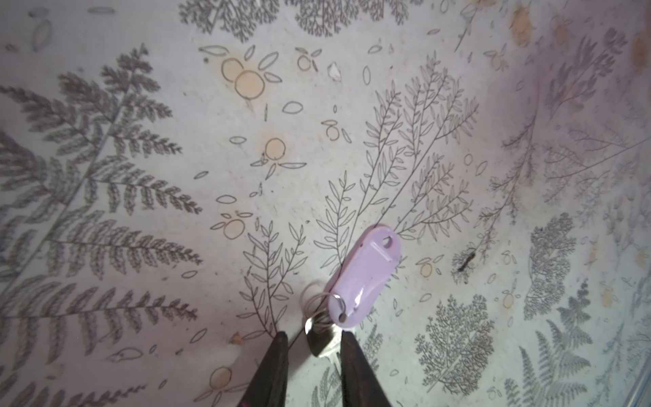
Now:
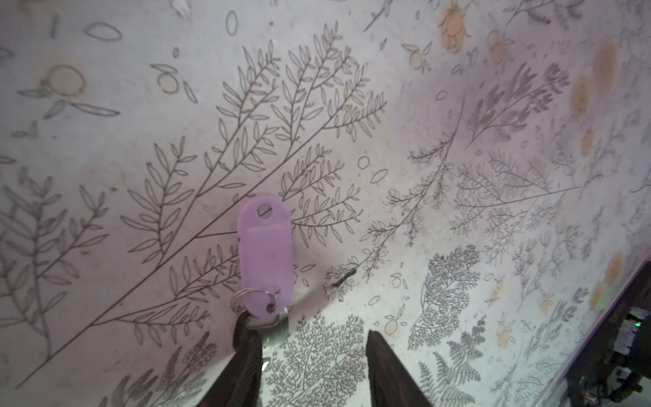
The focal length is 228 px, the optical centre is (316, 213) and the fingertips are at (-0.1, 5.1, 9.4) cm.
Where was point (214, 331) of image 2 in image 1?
[380, 323]
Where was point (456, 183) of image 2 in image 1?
[543, 160]
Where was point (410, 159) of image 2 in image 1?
[503, 147]
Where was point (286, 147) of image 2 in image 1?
[412, 161]
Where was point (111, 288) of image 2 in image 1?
[312, 299]
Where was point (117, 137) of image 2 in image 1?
[306, 182]
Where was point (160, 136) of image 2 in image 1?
[332, 174]
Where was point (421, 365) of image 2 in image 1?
[538, 334]
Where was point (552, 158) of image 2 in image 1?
[624, 115]
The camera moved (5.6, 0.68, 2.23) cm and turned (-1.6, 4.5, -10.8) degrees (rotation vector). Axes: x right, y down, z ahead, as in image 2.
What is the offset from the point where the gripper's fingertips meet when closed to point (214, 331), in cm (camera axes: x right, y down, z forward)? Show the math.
Same point in image 1: (380, 323)
Lens distortion: small
With the camera's turn undone = (380, 323) rotated by (1.6, -4.5, 10.8) degrees = (340, 322)
Parallax in x = 340 − 214 = 126 px
Pixels from centre = 340 − 316 = 24 px
Depth = (focal length × move right − pixels from centre × move ahead) / parallax = (228 × 5.6 − 24 × 2.23) / 126 = (1276.8 − 53.52) / 126 = 1223.28 / 126 = 9.7 cm
Right of the camera ≈ -4.3 cm
Down from the camera ≈ 4.7 cm
Offset = (right, down, depth) − fingertips = (-4.3, 4.7, 9.7) − (-0.1, 5.1, 9.4) = (-4.2, -0.4, 0.3) cm
Between the fingers? maybe
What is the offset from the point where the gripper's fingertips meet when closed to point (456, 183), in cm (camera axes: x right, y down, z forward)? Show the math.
Same point in image 1: (543, 160)
Lens distortion: small
With the camera's turn undone = (543, 160) rotated by (1.6, -4.5, 10.8) degrees = (517, 196)
Parallax in x = 517 − 456 = 61 px
Pixels from centre = 517 − 316 = 201 px
Depth = (focal length × move right − pixels from centre × move ahead) / parallax = (228 × 5.6 − 201 × 2.23) / 61 = (1276.8 − 448.23) / 61 = 828.57 / 61 = 13.6 cm
Right of the camera = (x − centre x) × depth / focal length = (456 − 316) × 13.6 / 228 = 8.4 cm
Down from the camera = (y − centre y) × depth / focal length = (183 − 213) × 13.6 / 228 = -1.8 cm
Offset = (right, down, depth) − fingertips = (8.4, -1.8, 13.6) − (-0.1, 5.1, 9.4) = (8.5, -6.9, 4.2) cm
Between the fingers? no
